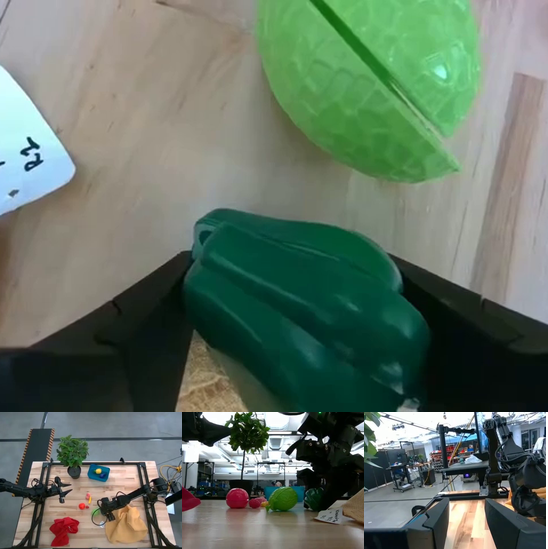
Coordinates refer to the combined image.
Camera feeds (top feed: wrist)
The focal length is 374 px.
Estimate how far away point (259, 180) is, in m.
0.11
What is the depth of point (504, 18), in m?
0.12
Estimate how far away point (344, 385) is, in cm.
6.9
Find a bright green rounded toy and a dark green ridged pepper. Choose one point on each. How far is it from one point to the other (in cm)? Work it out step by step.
Bright green rounded toy: pixel (370, 80), depth: about 7.3 cm
Dark green ridged pepper: pixel (296, 303), depth: about 7.4 cm
Difference across the image: about 4.6 cm
Depth difference = 7.4 - 7.3 = 0.1 cm
Total distance = sqrt(difference across the image^2 + depth difference^2) = sqrt(4.6^2 + 0.1^2) = 4.6 cm
